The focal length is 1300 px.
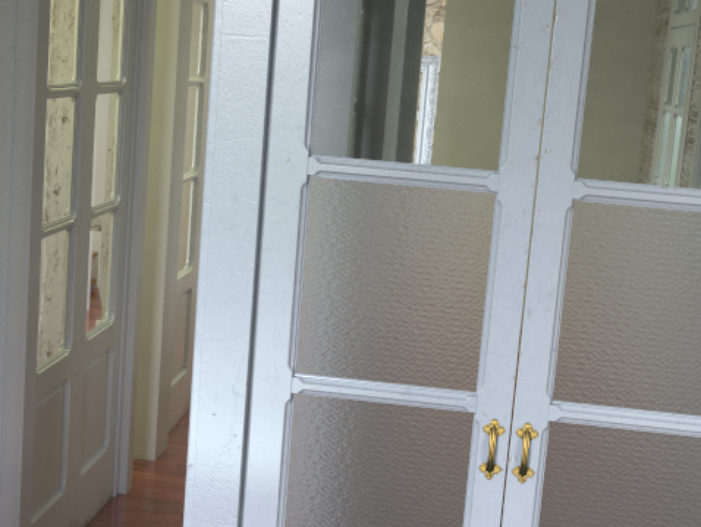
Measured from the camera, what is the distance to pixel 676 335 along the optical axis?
2463 mm

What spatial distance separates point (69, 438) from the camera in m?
4.51

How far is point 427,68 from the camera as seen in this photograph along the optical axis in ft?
8.00

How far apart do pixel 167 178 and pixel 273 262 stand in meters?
2.98

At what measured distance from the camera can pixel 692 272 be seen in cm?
244

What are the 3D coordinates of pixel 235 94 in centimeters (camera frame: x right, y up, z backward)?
(-22, 32, -246)

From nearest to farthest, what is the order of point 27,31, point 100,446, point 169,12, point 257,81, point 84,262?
1. point 257,81
2. point 27,31
3. point 84,262
4. point 100,446
5. point 169,12

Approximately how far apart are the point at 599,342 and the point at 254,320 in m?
0.67

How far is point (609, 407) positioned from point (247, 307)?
72 centimetres

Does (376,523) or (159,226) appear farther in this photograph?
(159,226)

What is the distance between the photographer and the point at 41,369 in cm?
417

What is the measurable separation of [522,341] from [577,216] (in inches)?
10.2

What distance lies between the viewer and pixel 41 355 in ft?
18.5

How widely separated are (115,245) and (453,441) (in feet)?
8.55

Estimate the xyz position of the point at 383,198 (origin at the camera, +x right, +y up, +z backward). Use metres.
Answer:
(0.06, 0.12, -2.49)

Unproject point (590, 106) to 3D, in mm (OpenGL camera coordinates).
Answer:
(445, 291, -2415)

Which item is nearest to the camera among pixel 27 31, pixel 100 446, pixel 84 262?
pixel 27 31

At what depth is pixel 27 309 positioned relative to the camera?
3.84 m

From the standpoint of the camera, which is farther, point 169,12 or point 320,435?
point 169,12

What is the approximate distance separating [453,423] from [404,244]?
1.20 feet

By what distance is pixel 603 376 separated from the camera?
249cm

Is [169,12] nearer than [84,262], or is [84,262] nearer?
[84,262]

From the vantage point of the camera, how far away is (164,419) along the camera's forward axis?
225 inches
